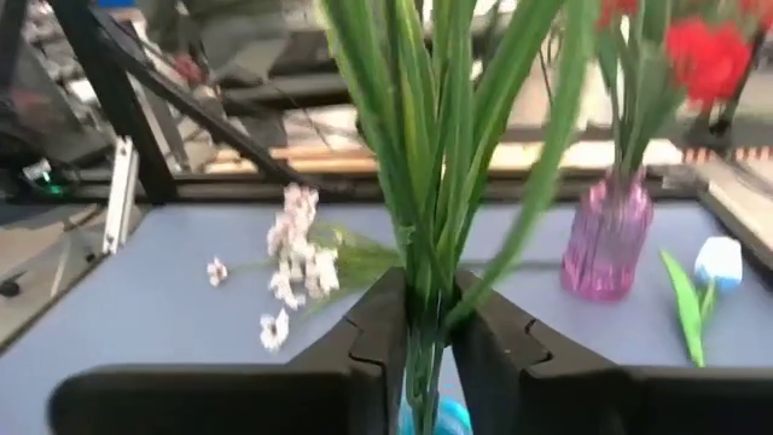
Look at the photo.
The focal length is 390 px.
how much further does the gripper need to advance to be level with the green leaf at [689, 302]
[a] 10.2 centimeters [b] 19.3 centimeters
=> b
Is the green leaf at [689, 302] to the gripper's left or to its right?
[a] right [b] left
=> a
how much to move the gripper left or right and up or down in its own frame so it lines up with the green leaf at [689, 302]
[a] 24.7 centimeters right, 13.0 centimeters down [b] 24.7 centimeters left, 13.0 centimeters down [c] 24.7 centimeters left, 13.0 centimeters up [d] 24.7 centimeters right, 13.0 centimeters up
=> a
